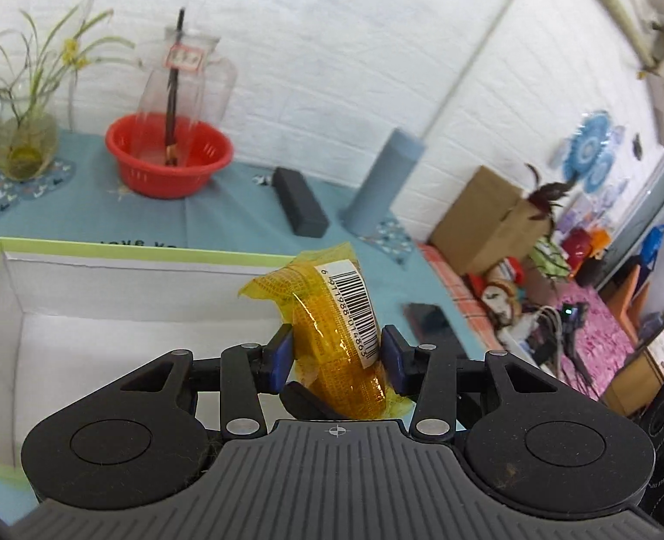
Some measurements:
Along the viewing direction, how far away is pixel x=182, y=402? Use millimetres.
72 mm
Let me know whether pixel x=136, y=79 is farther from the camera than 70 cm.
Nope
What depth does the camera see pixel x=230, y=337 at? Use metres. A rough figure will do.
0.29 m
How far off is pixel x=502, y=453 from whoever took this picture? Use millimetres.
49 mm
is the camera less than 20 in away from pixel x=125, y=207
Yep
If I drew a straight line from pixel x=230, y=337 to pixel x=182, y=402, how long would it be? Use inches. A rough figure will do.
9 in
